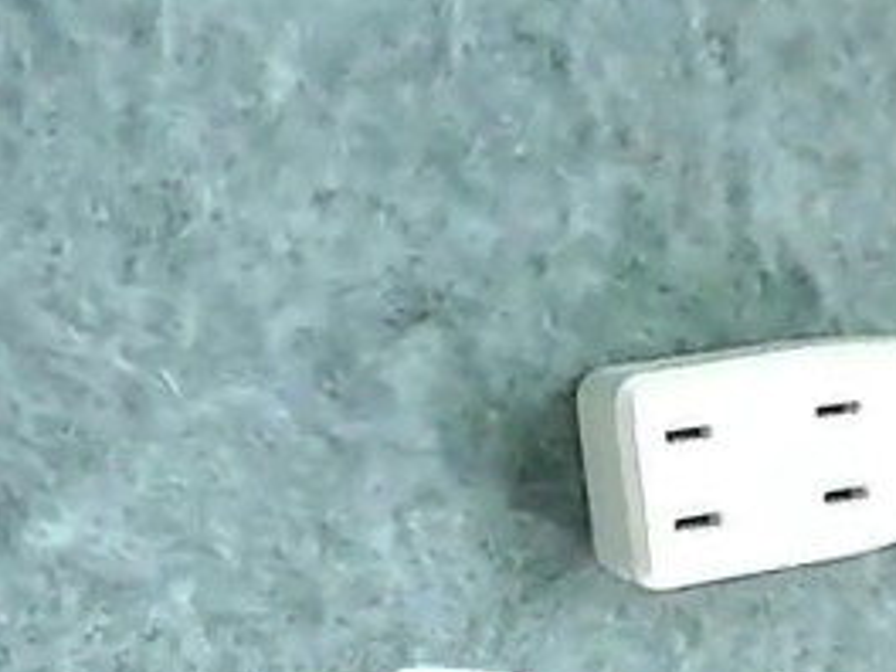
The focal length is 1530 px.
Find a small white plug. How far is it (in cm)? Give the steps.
Pixel: (782, 453)
Opposite edges: (768, 348), (797, 563)
Span in the image = sqrt((797 - 768)^2 + (563 - 348)^2) = 217 px
Real span ≈ 3.0 cm
Depth = focal length * real span / span in the image = 1530 * 3.0 / 217 = 21.2 cm
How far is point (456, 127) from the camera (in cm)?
20.7
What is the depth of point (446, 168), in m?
0.208
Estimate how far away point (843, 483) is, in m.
0.209
